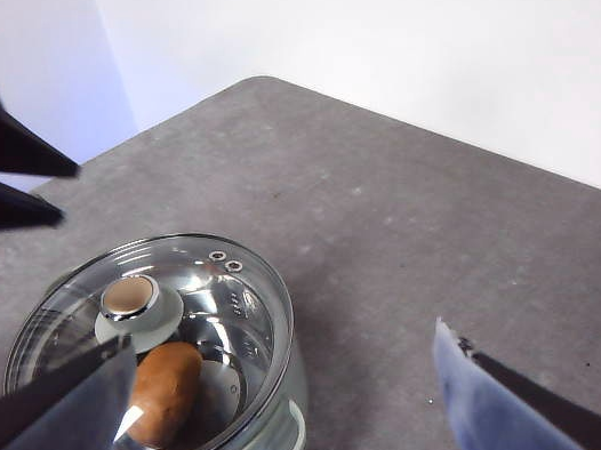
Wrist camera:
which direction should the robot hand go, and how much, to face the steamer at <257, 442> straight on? 0.9 in left, then 7.8 in down
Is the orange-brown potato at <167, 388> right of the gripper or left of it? left
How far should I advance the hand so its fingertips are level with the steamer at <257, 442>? 7.3 in
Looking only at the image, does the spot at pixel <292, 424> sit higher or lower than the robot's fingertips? lower
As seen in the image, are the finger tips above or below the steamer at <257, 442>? above
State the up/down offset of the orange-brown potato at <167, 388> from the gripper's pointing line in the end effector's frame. 7.8 in down
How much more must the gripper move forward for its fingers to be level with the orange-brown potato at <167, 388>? 9.7 in
